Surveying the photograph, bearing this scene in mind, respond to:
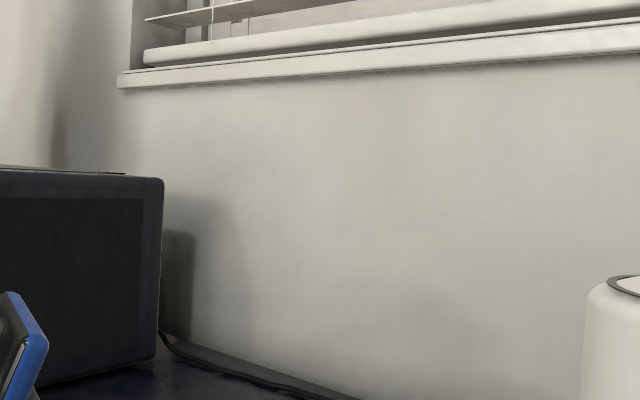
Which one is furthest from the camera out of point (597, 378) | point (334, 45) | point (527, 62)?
point (334, 45)

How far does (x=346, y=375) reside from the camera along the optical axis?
54.5 centimetres

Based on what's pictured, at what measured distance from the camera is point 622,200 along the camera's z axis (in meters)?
0.405

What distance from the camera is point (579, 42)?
0.411 m

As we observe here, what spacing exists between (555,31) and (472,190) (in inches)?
5.15

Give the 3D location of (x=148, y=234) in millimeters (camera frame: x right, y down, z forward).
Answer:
(-165, 33, 571)

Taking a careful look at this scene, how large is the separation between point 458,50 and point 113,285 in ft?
1.197

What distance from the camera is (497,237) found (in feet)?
1.505

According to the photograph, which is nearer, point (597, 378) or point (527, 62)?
point (597, 378)

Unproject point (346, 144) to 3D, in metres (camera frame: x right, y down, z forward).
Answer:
(0.024, -0.051, 0.548)

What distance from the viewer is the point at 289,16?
0.718 meters

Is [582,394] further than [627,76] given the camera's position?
No

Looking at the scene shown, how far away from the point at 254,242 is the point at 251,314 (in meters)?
0.075

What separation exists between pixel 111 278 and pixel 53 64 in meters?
0.475

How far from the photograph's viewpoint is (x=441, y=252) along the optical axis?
1.600 ft

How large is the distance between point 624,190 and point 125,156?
582 mm

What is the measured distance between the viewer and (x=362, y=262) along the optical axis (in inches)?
21.09

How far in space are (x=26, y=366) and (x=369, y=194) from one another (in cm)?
38.7

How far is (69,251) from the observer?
0.509 metres

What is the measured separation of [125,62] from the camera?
76.4 cm

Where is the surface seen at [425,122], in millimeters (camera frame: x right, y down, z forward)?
(88, -65, 498)

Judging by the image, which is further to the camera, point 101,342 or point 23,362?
point 101,342

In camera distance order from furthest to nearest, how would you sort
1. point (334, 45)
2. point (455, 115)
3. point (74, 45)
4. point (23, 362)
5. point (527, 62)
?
point (74, 45)
point (334, 45)
point (455, 115)
point (527, 62)
point (23, 362)
